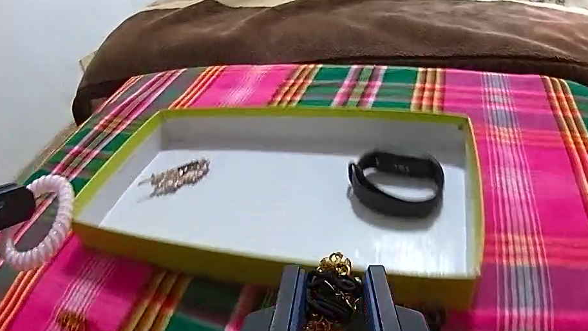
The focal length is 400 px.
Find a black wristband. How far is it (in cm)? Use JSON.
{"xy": [370, 196], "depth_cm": 25.4}
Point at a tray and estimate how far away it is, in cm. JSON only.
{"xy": [274, 201], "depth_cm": 27.9}
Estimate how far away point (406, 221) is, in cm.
25.1
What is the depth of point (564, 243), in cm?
22.1
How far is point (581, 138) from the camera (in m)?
0.301
